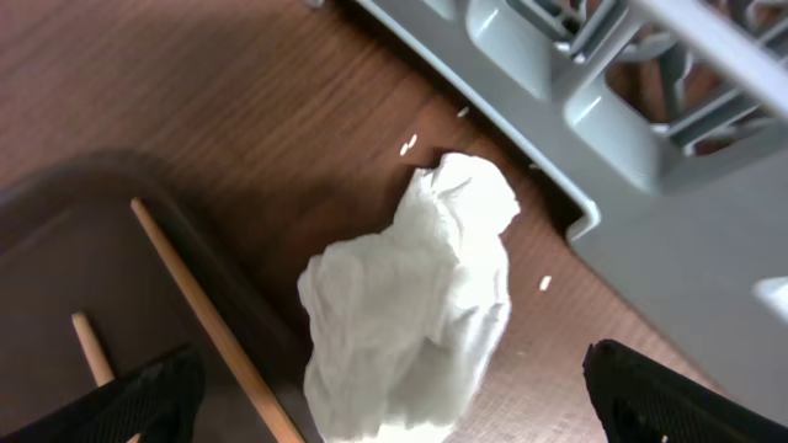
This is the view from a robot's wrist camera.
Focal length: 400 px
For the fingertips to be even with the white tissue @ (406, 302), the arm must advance 0.039 m.
